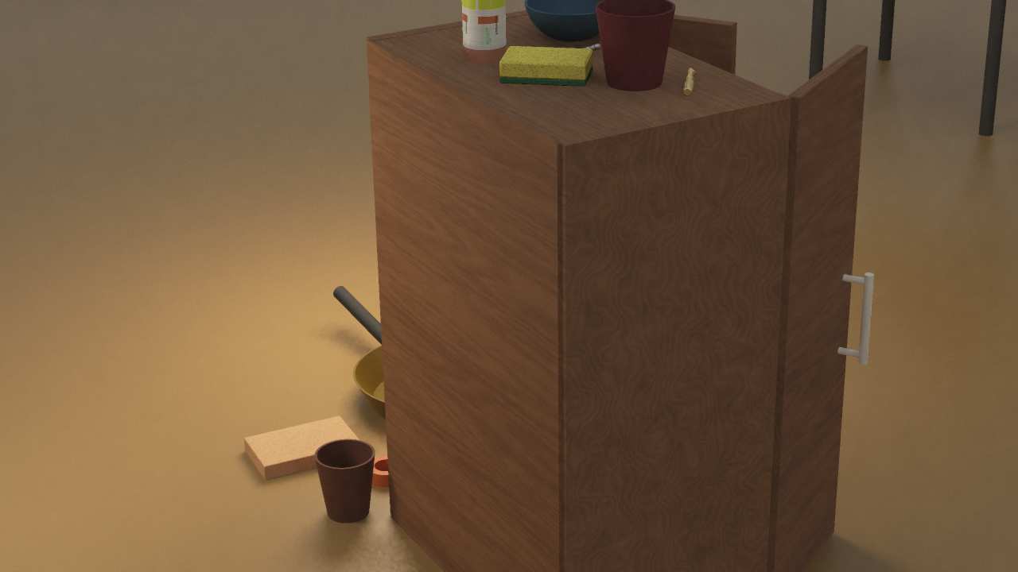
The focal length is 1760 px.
Say the depth of the surface at column 846, row 497. Give it in feet.
around 7.6 feet
Say the depth of the sponge at column 546, row 66. Give it in feet.
around 6.0 feet
Say the depth of the bowl at column 565, row 18. Give it in feet.
around 6.4 feet
Say the depth of the surface at column 889, row 184. Give it in feet.
around 10.9 feet
Say the depth of the box at column 293, row 446. Give it in feet.
around 7.9 feet
